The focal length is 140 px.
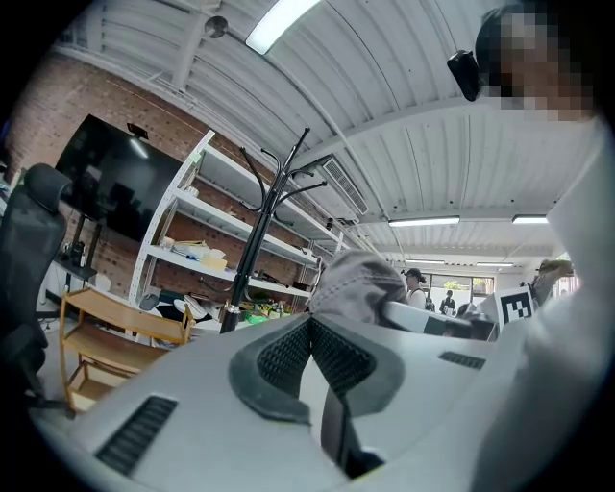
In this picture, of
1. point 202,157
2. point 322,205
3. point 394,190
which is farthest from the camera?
point 322,205

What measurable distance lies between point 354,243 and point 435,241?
7.568 feet

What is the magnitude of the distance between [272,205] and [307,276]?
206.9 centimetres

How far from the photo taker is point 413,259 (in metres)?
4.226

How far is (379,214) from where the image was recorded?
2.877 metres

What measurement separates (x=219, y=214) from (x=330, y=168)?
150.6 cm

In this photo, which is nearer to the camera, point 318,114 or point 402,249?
point 318,114

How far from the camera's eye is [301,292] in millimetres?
1557

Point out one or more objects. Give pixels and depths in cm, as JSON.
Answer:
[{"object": "stand", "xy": [252, 251], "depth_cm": 49.5}, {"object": "cap", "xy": [360, 280], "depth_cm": 15.1}]

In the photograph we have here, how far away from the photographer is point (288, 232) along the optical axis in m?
2.248

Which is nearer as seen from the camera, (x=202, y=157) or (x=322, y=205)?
(x=202, y=157)

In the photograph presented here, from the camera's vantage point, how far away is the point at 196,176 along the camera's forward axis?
1.283 metres

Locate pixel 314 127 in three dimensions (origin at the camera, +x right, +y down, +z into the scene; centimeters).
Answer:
(7.5, -147.8, 155.1)

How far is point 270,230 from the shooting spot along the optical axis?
6.654 feet

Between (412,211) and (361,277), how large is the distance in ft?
10.305

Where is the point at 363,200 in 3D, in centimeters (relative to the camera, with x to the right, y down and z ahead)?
(97.1, -76.6, 241.7)

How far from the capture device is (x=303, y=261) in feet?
7.005

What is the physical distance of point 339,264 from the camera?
177 mm
